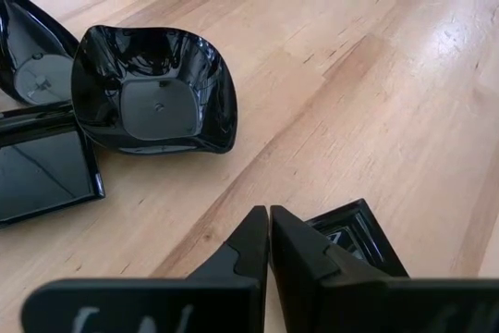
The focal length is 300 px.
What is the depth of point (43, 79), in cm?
18.0
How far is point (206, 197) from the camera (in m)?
0.164
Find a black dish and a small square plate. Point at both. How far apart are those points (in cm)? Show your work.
Black dish: pixel (154, 95), depth: about 18.5 cm
Small square plate: pixel (347, 225), depth: about 16.0 cm
Gap in the image plane: about 13.4 cm
Depth gap = 18.5 - 16.0 = 2.5 cm
Straight-line distance = sqrt(gap in the image plane^2 + depth gap^2) = sqrt(13.4^2 + 2.5^2) = 13.6 cm
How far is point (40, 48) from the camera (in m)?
0.186
